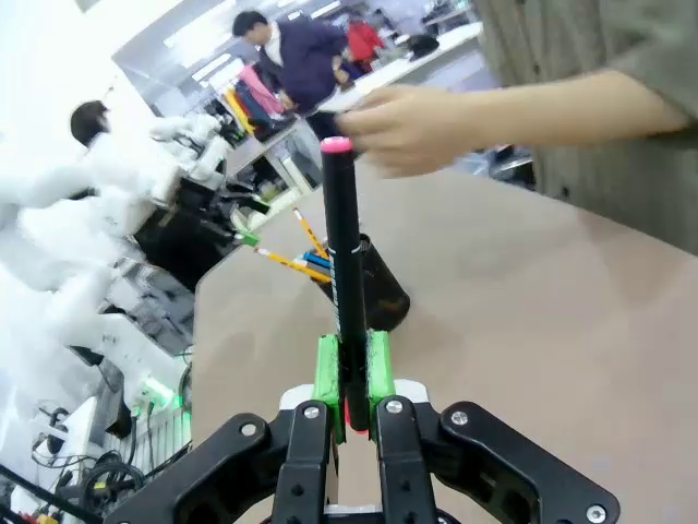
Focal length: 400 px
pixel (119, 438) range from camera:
88.9 cm
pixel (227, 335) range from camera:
67.1 cm
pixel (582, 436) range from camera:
24.6 cm
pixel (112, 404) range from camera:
93.4 cm
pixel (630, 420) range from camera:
22.9 cm
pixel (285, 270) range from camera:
74.1 cm
